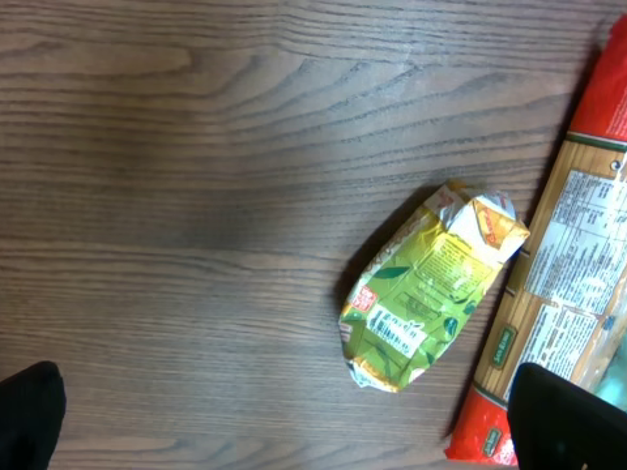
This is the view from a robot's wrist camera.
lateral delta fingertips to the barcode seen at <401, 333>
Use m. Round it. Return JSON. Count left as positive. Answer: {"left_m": -0.08}
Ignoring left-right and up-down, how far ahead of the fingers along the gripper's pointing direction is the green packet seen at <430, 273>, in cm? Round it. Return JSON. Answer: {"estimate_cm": 14}
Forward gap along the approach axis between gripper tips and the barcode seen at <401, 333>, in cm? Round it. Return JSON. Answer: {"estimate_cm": 14}
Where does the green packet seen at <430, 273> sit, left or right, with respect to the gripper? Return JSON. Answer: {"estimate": "right"}
